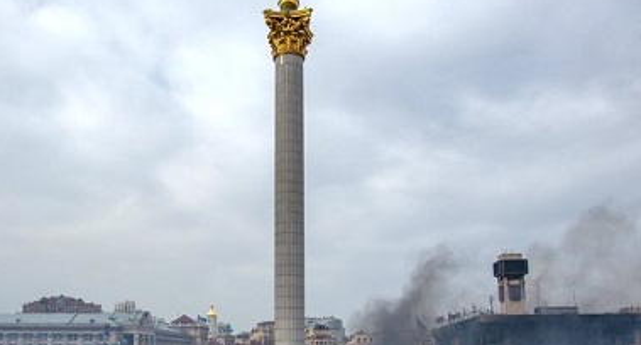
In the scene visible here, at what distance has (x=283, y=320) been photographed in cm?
4323

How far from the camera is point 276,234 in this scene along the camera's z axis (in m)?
44.3

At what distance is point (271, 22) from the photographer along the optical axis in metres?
46.8

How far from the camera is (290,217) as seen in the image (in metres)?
44.1

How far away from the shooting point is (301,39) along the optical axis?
46.5m

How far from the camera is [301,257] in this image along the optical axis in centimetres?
4380
